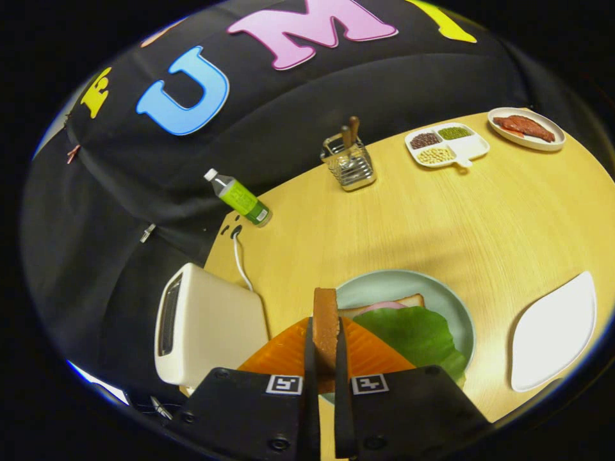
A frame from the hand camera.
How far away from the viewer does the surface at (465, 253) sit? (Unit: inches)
about 8.0 in
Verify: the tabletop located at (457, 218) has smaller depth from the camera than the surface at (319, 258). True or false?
true
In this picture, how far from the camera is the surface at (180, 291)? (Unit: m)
about 0.223 m
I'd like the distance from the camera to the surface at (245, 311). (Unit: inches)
about 11.1 in
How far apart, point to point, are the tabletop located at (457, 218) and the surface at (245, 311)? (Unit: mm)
about 342 mm
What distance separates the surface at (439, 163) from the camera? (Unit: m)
about 0.290 m
